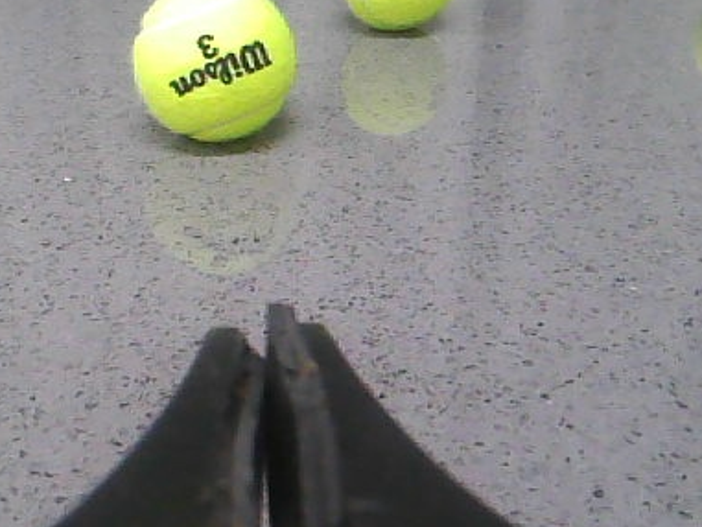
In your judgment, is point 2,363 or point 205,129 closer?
point 2,363

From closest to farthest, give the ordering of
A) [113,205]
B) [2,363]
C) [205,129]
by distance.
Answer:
[2,363], [113,205], [205,129]

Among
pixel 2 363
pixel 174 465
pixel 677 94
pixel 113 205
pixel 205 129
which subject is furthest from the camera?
pixel 677 94

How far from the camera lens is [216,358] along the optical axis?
101mm

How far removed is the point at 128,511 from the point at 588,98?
0.390 meters

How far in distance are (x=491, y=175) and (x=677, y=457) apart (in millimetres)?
156

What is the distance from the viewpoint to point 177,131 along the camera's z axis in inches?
14.39

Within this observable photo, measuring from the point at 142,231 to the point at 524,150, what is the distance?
0.528ft

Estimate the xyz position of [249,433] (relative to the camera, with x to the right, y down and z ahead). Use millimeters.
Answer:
(-10, 16, 86)

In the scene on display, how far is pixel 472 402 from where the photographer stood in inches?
9.30

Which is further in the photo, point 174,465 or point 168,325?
point 168,325

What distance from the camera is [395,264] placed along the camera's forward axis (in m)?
0.295

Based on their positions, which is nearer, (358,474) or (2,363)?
(358,474)

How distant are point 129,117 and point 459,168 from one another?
154mm

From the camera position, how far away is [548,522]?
20.3 centimetres

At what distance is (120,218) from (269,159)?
0.074 metres

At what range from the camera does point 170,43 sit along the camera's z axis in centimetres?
33.7

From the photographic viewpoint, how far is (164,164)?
36.1cm

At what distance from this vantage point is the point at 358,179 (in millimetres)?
351

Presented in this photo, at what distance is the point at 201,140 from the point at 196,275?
11.1cm

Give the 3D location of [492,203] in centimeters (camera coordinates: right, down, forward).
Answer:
(5.1, -2.2, 33.4)

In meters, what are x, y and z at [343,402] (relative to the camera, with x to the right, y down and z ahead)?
(-0.001, 0.014, 0.092)

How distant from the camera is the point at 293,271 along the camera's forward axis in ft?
0.953
